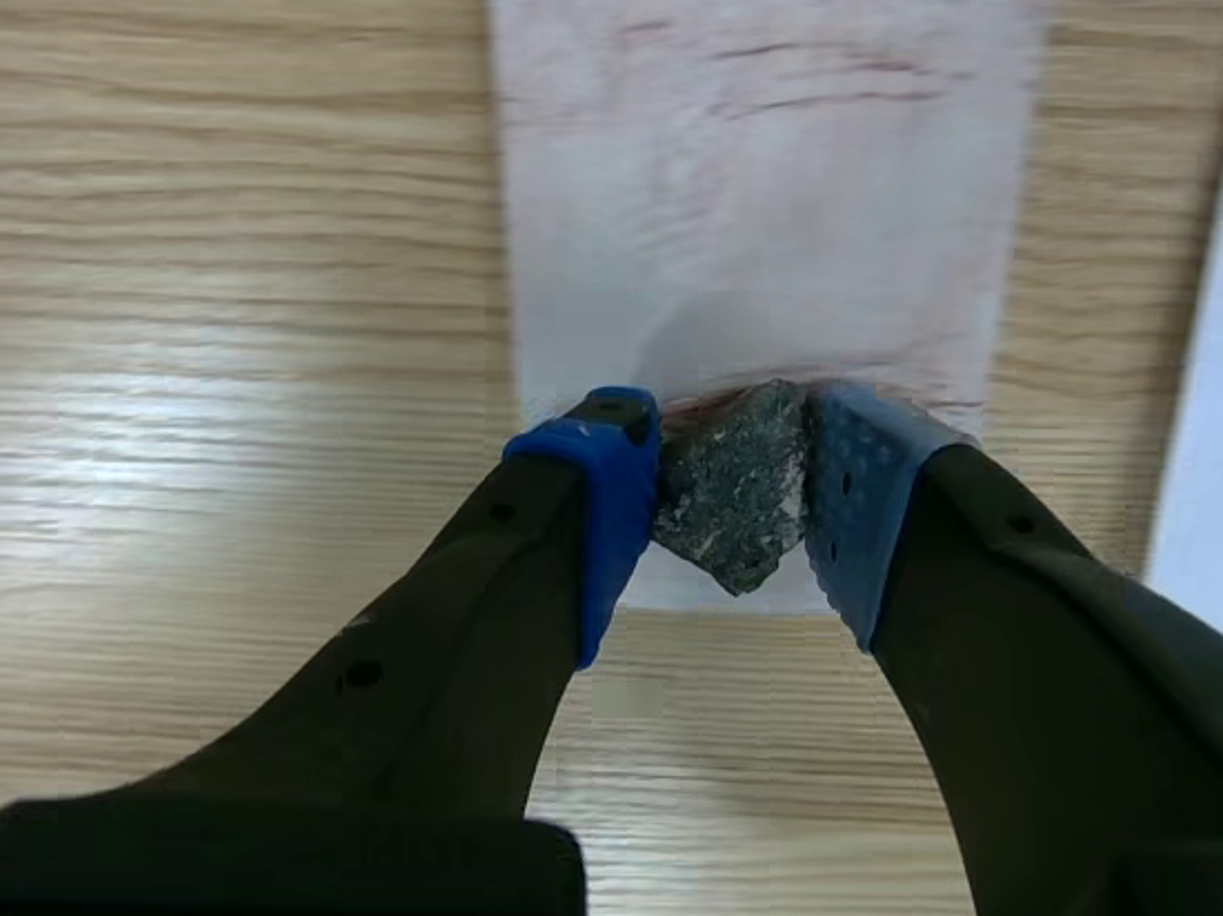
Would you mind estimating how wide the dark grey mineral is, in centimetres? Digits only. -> 2.1
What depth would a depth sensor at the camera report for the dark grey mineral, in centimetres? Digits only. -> 12.7
